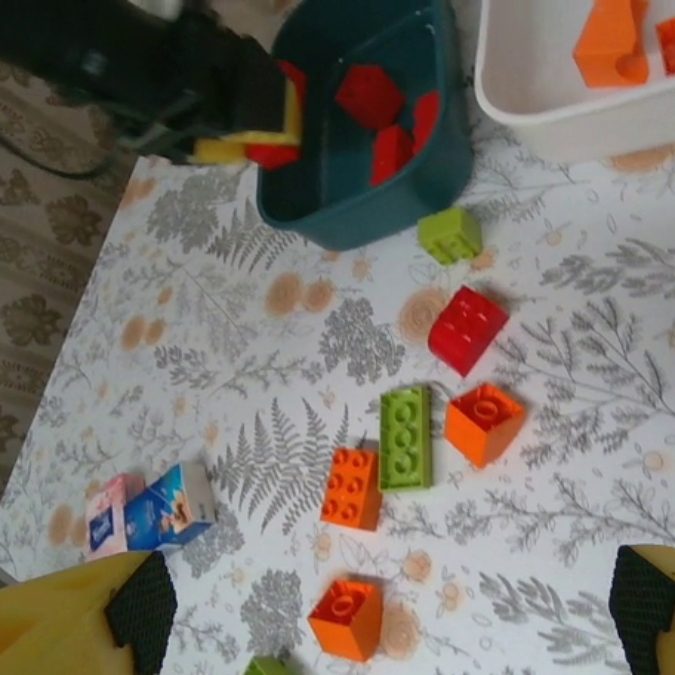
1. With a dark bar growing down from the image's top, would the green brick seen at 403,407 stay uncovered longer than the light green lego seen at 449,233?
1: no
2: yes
2
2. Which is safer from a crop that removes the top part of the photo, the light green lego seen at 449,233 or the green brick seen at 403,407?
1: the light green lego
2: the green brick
2
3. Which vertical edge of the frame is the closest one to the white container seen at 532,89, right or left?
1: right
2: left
1
